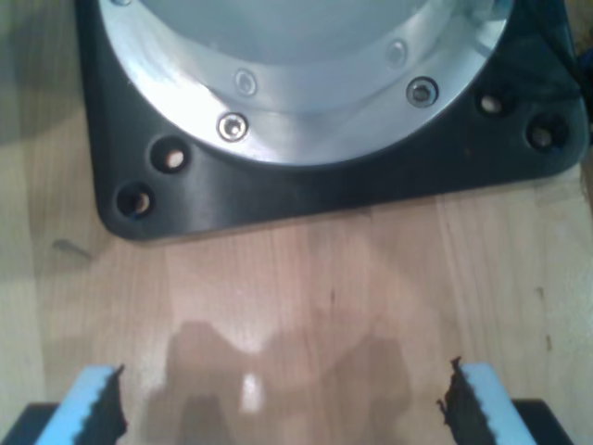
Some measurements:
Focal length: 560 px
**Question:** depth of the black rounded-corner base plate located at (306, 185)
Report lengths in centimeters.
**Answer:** approx. 15.6 centimeters

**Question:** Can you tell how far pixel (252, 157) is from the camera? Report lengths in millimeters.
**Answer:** approx. 157 millimeters

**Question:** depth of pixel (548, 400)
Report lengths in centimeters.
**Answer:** approx. 16.0 centimeters

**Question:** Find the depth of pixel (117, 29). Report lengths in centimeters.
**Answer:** approx. 16.5 centimeters

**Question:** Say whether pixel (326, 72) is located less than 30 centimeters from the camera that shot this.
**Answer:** yes

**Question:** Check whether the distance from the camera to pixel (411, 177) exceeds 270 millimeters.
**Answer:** no

